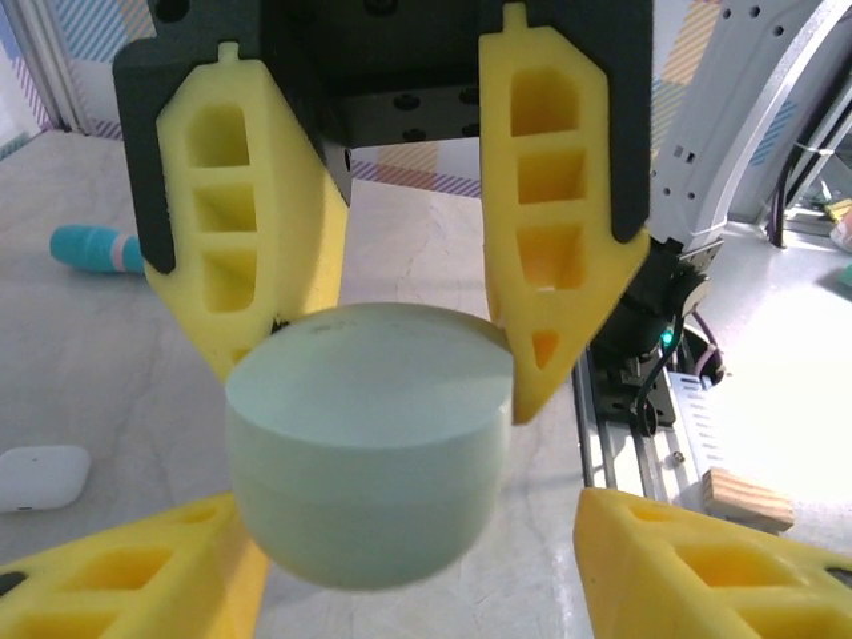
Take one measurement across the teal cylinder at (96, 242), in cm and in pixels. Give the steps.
Actual size ≈ 4.4 cm
Opposite edges: (95, 272), (97, 226)
Size in the image = sqrt((97 - 95)^2 + (272 - 226)^2) = 46 px
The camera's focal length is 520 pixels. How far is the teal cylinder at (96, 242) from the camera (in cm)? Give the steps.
Distance = focal length * actual size / size in the image = 520 * 4.4 / 46 = 49.7 cm
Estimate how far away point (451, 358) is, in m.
0.08
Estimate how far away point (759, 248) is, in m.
0.70
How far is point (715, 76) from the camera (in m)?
0.34
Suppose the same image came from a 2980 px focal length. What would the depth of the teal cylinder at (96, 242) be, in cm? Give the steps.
Distance = focal length * actual size / size in the image = 2980 * 4.4 / 46 = 285.0 cm
